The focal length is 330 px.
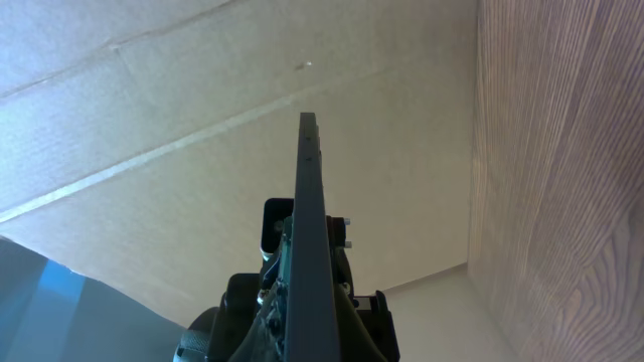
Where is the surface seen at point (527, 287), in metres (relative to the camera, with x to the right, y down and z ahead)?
(0.374, 0.193, 0.580)

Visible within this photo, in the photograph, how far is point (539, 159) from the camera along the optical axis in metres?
0.400

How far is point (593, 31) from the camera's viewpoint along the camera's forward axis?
26.5 centimetres

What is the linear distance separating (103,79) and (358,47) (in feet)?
1.016

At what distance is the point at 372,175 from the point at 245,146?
0.756 feet

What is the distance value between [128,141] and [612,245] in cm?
58.9

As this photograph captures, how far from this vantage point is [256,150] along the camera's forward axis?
1.624 ft

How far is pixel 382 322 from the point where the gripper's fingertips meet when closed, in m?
0.122

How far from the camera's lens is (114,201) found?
51.2cm

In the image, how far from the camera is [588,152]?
32.0 cm

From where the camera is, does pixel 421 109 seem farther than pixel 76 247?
No

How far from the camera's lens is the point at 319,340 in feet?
0.205

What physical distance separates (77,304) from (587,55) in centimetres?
266.9

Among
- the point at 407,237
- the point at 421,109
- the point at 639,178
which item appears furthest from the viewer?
the point at 407,237

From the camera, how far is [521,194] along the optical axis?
476 millimetres

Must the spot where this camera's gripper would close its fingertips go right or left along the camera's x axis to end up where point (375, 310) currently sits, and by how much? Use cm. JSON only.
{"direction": "right", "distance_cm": 3.6}

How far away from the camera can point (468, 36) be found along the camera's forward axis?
0.429 m

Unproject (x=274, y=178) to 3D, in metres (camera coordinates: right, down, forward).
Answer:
(-0.074, -0.002, 0.542)

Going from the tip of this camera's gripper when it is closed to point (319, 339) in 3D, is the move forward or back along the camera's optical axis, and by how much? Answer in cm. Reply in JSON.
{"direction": "back", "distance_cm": 3.2}

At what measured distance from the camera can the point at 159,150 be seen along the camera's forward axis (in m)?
0.461

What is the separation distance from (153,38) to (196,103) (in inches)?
3.49

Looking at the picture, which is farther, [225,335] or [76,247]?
[76,247]

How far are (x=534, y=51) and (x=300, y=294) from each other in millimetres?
384

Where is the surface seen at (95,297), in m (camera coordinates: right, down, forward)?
(-1.480, 0.778, 2.136)

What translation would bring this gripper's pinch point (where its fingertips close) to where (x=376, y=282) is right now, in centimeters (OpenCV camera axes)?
(15.4, 23.9, 77.4)

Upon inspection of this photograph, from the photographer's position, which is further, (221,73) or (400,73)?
(400,73)

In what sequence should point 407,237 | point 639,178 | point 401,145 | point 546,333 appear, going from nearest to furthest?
1. point 639,178
2. point 401,145
3. point 546,333
4. point 407,237
